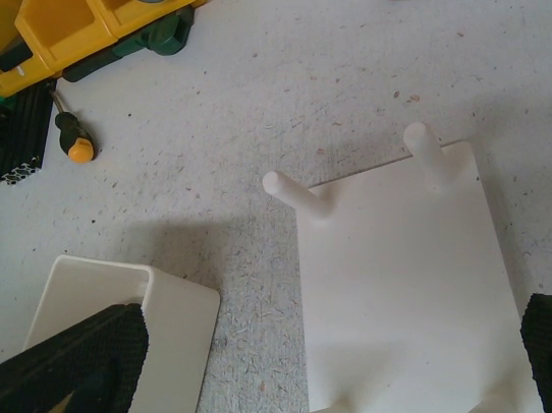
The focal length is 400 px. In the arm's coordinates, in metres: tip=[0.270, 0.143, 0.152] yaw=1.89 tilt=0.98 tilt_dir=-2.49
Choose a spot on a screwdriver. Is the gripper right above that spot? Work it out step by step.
Screwdriver: at (75, 141)
Spot straight below the gripper: (440, 344)
Gap right in the picture ~ -0.355 m
Gap up in the picture ~ 0.205 m
Picture right, in the arm's axes = (cos(yaw), sin(yaw)) = (cos(1.89), sin(1.89)) = (-0.314, 0.949)
Picture up, in the arm's axes = (-sin(yaw), cos(yaw)) = (-0.949, -0.314)
Move = gap right * picture right + gap up * picture up = -0.355 * (-0.314, 0.949) + 0.205 * (-0.949, -0.314) = (-0.083, -0.401) m
Goal = tip + move = (0.270, 0.143) + (-0.083, -0.401) = (0.187, -0.258) m
Distance to move = sqrt((-0.083)**2 + (-0.401)**2) = 0.409 m
Lined up (within 0.02 m)? 0.409 >= 0.02, so no
